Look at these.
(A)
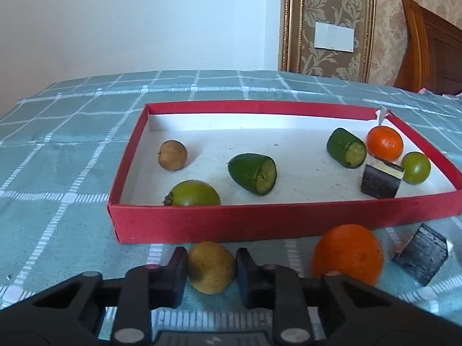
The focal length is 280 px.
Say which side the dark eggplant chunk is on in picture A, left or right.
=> Right
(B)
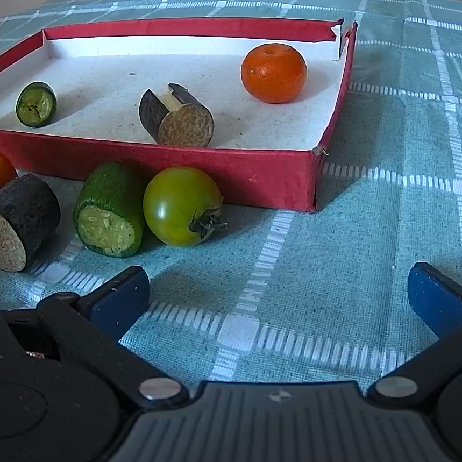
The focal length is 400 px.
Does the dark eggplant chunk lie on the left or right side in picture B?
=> Left
